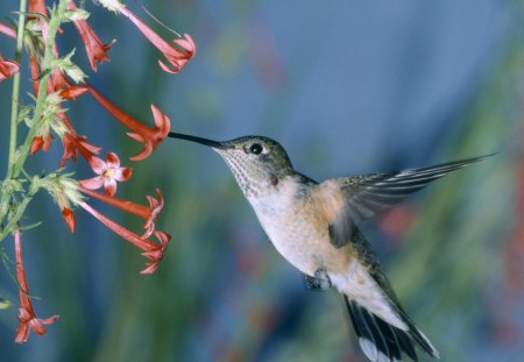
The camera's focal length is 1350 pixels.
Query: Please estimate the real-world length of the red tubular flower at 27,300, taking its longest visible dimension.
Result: 2.5 cm
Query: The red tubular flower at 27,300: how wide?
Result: 0.9 cm
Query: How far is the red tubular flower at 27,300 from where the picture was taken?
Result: 31.5 cm
